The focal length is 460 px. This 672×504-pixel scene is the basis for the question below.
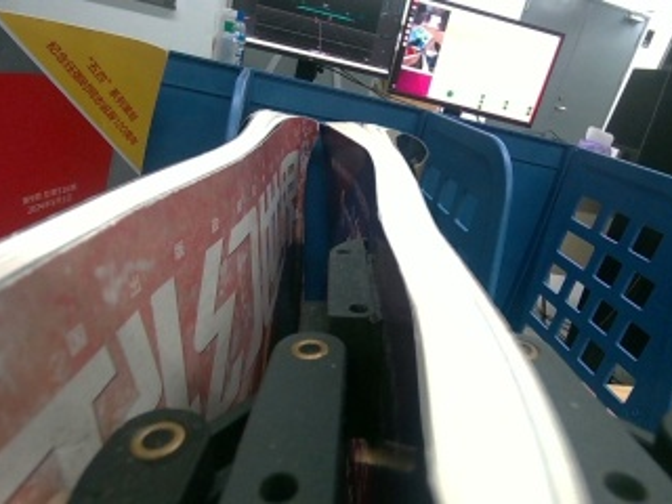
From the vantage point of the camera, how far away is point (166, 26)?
120.6cm

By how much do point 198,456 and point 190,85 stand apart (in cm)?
16.6

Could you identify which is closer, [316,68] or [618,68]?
[316,68]

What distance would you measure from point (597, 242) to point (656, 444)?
168 mm

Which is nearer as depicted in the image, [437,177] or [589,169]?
[437,177]

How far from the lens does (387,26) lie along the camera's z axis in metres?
1.66

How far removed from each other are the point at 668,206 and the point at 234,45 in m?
1.35

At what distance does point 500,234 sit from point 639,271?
3.40 inches

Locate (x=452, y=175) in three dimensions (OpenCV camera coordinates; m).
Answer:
(0.045, -0.029, 0.174)

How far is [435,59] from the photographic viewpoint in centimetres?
171.1

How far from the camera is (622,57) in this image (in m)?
4.74

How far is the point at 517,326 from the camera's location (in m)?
0.25

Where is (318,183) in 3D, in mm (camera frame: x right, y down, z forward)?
(-8, -31, 208)

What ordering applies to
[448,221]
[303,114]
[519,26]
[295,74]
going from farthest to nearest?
[295,74] > [519,26] > [303,114] > [448,221]

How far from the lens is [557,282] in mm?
238

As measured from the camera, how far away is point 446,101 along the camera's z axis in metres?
1.78

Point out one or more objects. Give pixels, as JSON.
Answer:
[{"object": "red-covered magazine", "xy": [158, 316]}]

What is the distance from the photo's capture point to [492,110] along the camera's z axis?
1.81 m
